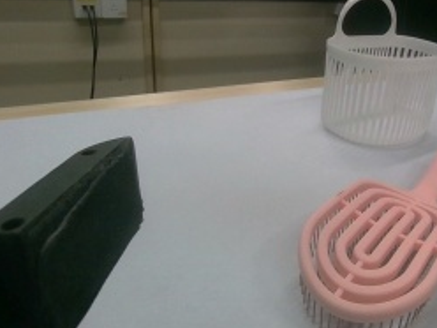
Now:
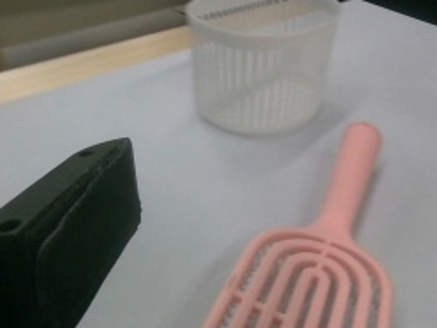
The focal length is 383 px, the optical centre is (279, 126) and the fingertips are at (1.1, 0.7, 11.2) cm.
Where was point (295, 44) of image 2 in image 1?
[407, 70]
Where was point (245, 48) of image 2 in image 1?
[367, 67]
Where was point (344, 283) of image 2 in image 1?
[426, 218]
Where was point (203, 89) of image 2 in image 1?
[329, 104]
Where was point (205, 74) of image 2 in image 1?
[332, 92]
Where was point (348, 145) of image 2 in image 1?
out of view
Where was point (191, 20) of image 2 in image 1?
[326, 46]
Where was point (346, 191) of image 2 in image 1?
out of view
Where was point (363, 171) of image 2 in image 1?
out of view
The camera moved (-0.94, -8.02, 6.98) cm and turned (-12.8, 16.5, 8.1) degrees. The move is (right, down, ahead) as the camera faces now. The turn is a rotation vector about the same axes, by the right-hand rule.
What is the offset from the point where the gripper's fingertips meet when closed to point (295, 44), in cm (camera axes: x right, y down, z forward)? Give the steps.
In image 1: (407, 70)
Lens distortion: small
Corrected for the turn = (407, 70) rotated by (12.8, -16.5, -8.1) degrees = (281, -27)
Disparity in y = -27 - 44 = -71 px
Pixels from centre = -27 - 126 = -153 px
Depth = (focal length × move down - pixels from centre × move ahead) / disparity = (383 × (-8.02) - (-153) × 6.98) / (-71) = (-3071.66 - (-1067.94)) / (-71) = -2003.72 / (-71) = 28.2 cm
Right of the camera = (x - centre x) × depth / focal length = (295 - 279) × 28.2 / 383 = 1.2 cm
Down from the camera = (y - centre y) × depth / focal length = (44 - 126) × 28.2 / 383 = -6.0 cm
Offset = (right, down, depth) - fingertips = (1.2, -6.0, 28.2) - (1.1, 0.7, 11.2) = (0.1, -6.7, 17.0) cm
Between the fingers? no
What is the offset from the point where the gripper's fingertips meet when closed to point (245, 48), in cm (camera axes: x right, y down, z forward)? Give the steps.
In image 1: (367, 67)
Lens distortion: small
Corrected for the turn = (367, 67) rotated by (12.8, -16.5, -8.1) degrees = (241, -28)
Disparity in y = -28 - 48 = -76 px
Pixels from centre = -28 - 126 = -154 px
Depth = (focal length × move down - pixels from centre × move ahead) / disparity = (383 × (-8.02) - (-154) × 6.98) / (-76) = (-3071.66 - (-1074.92)) / (-76) = -1996.74 / (-76) = 26.3 cm
Right of the camera = (x - centre x) × depth / focal length = (245 - 279) × 26.3 / 383 = -2.3 cm
Down from the camera = (y - centre y) × depth / focal length = (48 - 126) × 26.3 / 383 = -5.4 cm
Offset = (right, down, depth) - fingertips = (-2.3, -5.4, 26.3) - (1.1, 0.7, 11.2) = (-3.4, -6.1, 15.1) cm
Between the fingers? no
